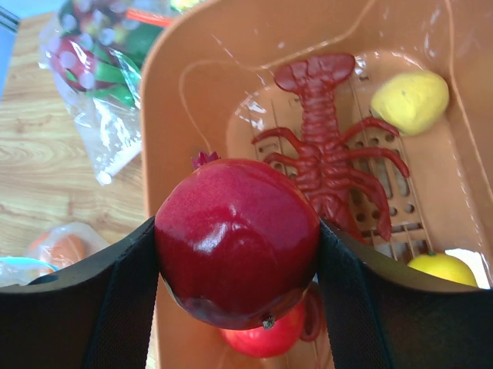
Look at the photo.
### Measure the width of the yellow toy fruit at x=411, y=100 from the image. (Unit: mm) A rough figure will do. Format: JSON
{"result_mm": 54}

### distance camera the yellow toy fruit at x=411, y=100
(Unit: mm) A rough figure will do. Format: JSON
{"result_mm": 257}

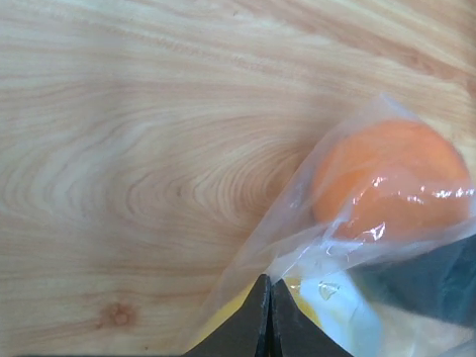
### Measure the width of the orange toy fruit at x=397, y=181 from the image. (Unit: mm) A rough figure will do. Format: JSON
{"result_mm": 82}

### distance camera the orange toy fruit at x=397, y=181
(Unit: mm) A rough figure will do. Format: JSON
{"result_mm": 196}

